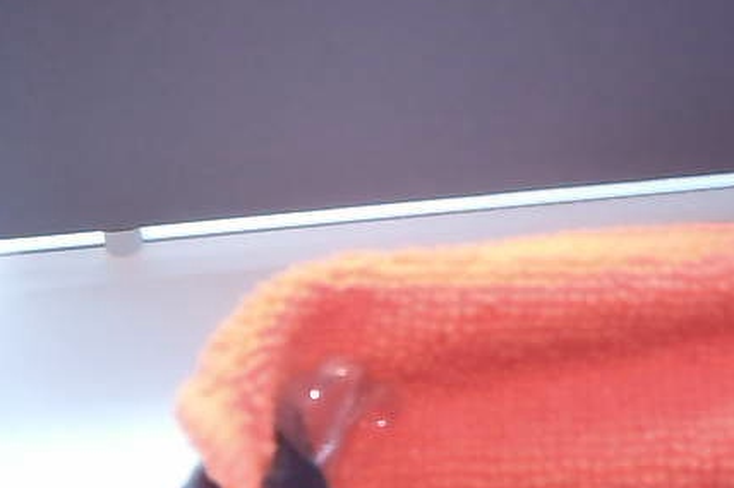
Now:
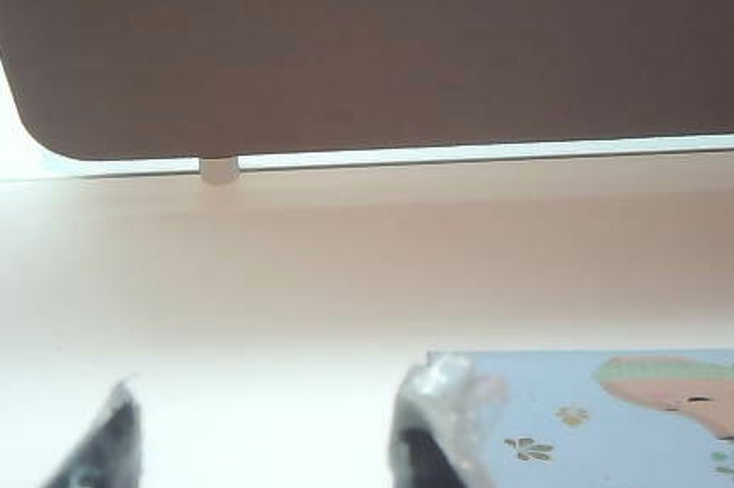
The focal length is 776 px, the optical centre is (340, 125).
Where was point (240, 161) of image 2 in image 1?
[144, 233]
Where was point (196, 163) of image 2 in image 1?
[101, 237]
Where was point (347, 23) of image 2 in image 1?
[236, 102]
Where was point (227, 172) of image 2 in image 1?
[131, 243]
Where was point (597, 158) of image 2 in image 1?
[470, 211]
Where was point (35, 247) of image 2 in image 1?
out of view
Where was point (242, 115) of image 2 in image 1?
[144, 189]
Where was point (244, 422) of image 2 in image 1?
[149, 474]
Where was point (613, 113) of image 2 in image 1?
[478, 172]
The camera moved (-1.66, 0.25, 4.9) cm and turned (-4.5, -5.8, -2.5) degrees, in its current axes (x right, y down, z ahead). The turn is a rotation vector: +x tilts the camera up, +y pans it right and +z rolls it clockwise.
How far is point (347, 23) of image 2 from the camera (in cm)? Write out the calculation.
Same point in image 1: (236, 102)
Lens distortion: small
Without the rotation = (236, 102) rotated by (4.5, 5.8, 2.5) degrees = (317, 38)
Shift in x = 317 - 347 = -30 px
Pixels from centre = 317 - 340 = -23 px
Depth = (focal length * move right - pixels from centre * move ahead) / shift = (776 * (-1.66) - (-23) * 4.9) / (-30) = (-1288.16 - (-112.7)) / (-30) = -1175.46 / (-30) = 39.2 cm
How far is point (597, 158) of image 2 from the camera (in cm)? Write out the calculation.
Same point in image 1: (470, 211)
Lens distortion: small
Without the rotation = (470, 211) rotated by (4.5, 5.8, 2.5) degrees = (549, 158)
Shift in x = 549 - 597 = -48 px
Pixels from centre = 549 - 340 = 209 px
Depth = (focal length * move right - pixels from centre * move ahead) / shift = (776 * (-1.66) - 209 * 4.9) / (-48) = (-1288.16 - 1024.1) / (-48) = -2312.26 / (-48) = 48.2 cm
